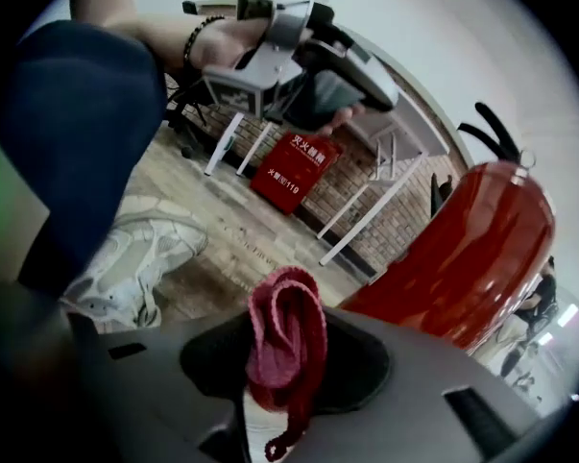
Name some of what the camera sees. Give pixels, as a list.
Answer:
- fire extinguisher (468, 254)
- white sneaker (136, 254)

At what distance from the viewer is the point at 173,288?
198mm

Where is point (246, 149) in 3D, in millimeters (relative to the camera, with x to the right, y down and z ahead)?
(-323, -617, 983)

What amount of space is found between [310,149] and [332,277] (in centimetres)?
70.5

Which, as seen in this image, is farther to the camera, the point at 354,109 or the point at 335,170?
the point at 335,170

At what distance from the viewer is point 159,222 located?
145mm

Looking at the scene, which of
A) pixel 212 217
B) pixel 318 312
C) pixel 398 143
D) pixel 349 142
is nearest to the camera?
pixel 318 312

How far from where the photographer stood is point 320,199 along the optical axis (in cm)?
104.5

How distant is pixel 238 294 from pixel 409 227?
4.340 ft

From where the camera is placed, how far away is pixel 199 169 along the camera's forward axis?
0.608 meters

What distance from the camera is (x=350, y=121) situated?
27.97 inches

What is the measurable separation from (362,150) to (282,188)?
632 mm

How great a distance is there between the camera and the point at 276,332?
0.236 ft

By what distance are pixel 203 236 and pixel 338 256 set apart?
0.974 meters

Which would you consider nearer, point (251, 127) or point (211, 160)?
point (211, 160)

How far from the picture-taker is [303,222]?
3.617 ft

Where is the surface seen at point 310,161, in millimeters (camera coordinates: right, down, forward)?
(122, -403, 790)

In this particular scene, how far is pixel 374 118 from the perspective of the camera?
53.7 centimetres
